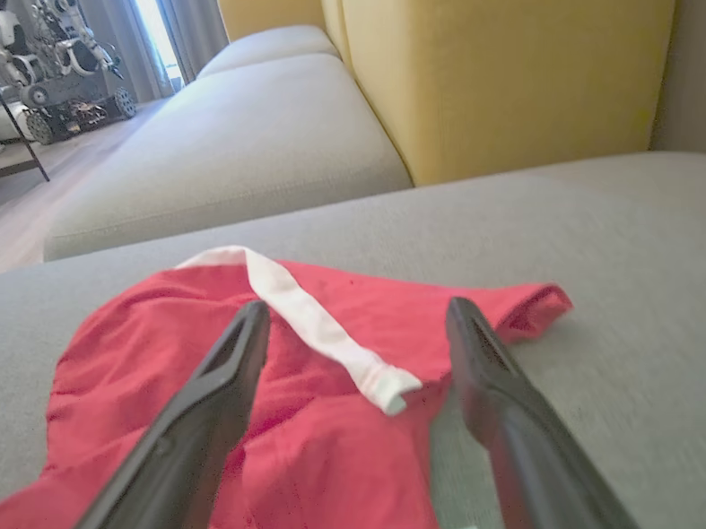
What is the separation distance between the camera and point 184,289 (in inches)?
11.10

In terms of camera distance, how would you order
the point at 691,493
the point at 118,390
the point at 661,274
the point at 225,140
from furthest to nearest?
the point at 225,140
the point at 661,274
the point at 118,390
the point at 691,493

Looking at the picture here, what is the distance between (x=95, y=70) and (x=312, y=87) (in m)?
2.794

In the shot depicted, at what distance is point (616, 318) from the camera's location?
24.3cm

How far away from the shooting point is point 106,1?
3.236m

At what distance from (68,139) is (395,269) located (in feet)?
11.084

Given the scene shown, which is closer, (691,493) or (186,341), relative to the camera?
(691,493)

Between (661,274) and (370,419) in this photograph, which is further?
(661,274)

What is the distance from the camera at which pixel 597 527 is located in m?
0.054

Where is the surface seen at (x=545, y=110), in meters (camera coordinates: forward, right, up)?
(0.541, 0.235, 0.188)

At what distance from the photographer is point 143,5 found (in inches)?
129.73

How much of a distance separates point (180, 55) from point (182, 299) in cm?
380.9

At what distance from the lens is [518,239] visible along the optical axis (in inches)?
12.74

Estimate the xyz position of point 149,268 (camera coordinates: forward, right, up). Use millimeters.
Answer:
(387, -179, -4)

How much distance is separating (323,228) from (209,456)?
1.087ft

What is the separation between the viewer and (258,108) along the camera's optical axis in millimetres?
914

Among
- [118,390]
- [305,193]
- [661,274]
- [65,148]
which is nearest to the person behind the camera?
[118,390]

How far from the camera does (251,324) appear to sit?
0.098 m

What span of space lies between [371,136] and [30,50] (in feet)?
11.738

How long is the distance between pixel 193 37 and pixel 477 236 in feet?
12.347

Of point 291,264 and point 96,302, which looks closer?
point 291,264

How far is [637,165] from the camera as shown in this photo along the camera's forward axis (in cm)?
42.7

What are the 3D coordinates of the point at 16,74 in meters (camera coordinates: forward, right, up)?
(3.052, -2.360, 1.333)
